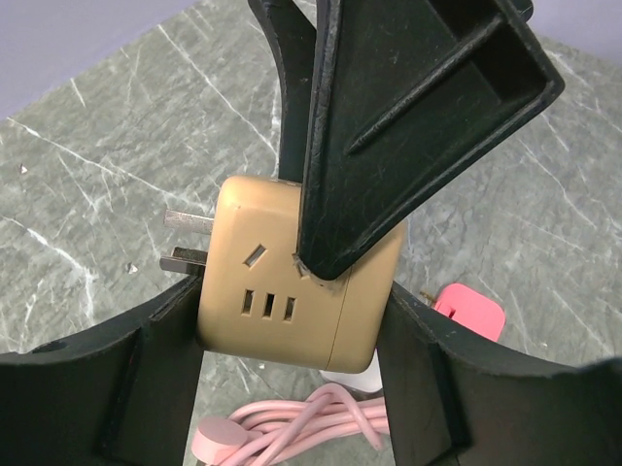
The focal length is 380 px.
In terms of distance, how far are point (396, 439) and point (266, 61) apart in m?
0.509

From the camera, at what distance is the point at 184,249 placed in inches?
5.23

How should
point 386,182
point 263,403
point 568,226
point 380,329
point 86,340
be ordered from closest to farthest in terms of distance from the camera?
point 86,340
point 386,182
point 380,329
point 263,403
point 568,226

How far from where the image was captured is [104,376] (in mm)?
70

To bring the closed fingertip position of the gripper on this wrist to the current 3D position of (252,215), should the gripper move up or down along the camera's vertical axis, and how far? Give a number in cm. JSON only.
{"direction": "up", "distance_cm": 2.4}

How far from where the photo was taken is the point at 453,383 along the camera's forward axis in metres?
0.067

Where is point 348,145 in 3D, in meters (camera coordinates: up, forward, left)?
(0.024, 0.100, -0.010)

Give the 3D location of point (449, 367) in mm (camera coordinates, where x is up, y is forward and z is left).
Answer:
(-24, 69, -25)

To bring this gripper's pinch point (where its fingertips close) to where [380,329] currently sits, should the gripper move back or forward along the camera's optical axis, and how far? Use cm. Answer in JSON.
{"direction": "back", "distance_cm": 2.0}

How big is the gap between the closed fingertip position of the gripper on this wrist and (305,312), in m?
0.036

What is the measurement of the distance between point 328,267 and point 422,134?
0.044m

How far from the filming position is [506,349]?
77mm

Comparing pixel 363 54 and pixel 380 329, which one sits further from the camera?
pixel 380 329

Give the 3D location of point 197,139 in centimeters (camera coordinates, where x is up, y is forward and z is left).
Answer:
(11.3, 44.7, 13.2)

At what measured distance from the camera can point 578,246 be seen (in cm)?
37.5

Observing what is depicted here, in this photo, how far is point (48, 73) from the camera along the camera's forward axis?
48.1 cm

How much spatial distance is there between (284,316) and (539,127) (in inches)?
18.39

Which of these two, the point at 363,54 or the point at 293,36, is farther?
the point at 293,36

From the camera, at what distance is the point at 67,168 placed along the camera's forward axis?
0.428m

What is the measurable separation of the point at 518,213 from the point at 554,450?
400 mm

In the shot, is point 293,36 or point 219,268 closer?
point 219,268

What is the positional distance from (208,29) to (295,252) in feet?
1.819

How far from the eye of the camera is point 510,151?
0.434 m

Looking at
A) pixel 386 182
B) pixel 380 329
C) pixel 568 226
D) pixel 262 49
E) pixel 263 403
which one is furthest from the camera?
pixel 262 49

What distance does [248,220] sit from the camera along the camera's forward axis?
4.32 inches

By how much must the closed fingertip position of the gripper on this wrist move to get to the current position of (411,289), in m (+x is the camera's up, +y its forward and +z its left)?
(-0.033, 0.205, -0.101)

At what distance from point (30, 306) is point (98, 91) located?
0.945 ft
